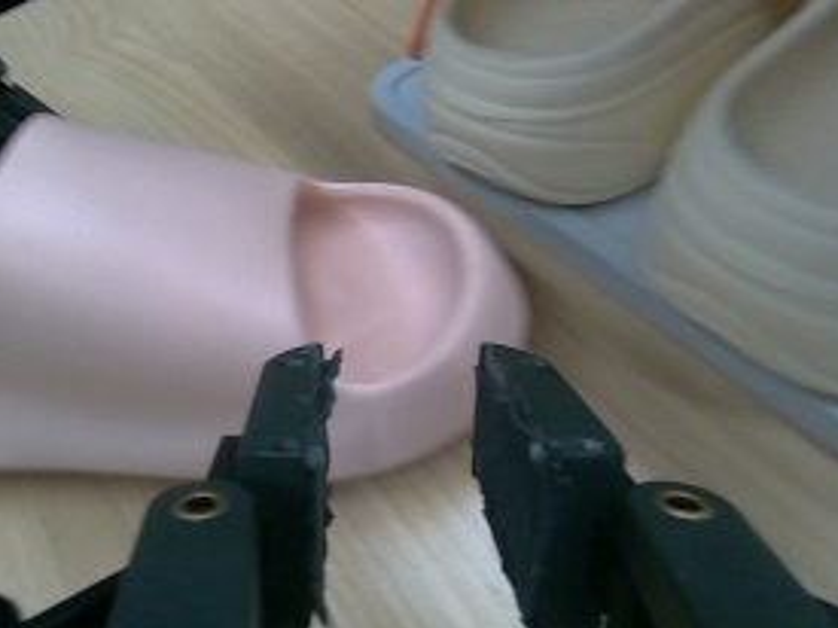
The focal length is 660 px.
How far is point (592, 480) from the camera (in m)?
0.076
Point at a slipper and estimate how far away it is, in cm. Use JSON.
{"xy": [56, 342], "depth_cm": 17.3}
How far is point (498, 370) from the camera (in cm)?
9.7
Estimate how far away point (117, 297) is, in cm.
16.9
